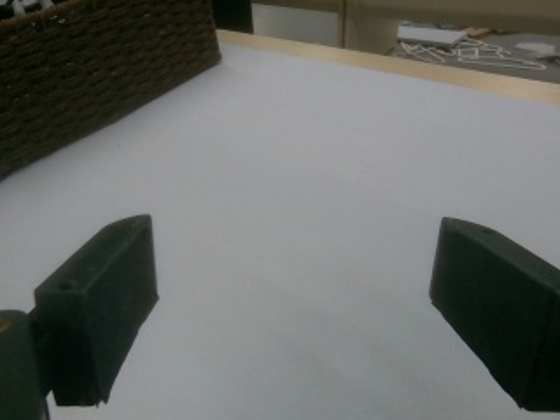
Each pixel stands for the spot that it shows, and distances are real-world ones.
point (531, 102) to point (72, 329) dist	42.6 cm
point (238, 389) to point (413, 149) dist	23.9 cm
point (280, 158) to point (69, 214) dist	18.2 cm
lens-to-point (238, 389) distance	18.9 cm
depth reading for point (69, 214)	29.8 cm
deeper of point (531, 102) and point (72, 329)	Point (531, 102)
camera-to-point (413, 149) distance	32.8 cm
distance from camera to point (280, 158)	33.4 cm
